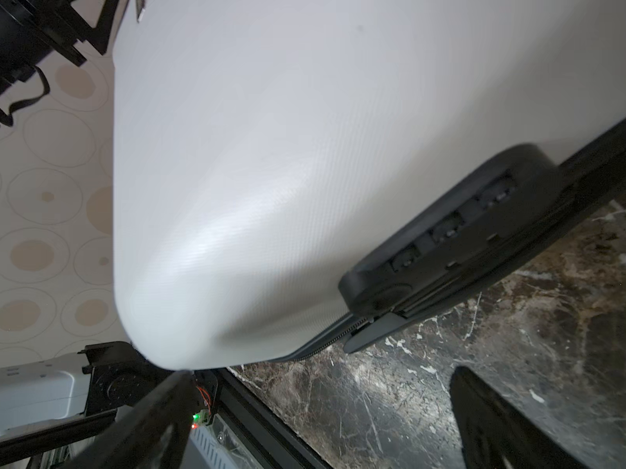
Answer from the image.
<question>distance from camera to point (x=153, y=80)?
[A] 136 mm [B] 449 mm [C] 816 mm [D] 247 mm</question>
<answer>A</answer>
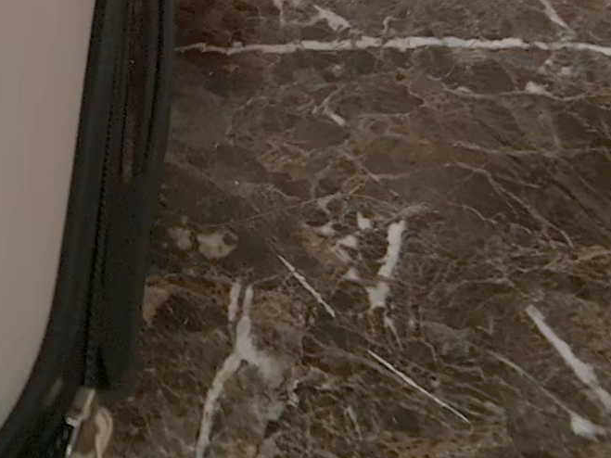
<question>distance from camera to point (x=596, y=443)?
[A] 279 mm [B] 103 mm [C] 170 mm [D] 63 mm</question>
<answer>A</answer>
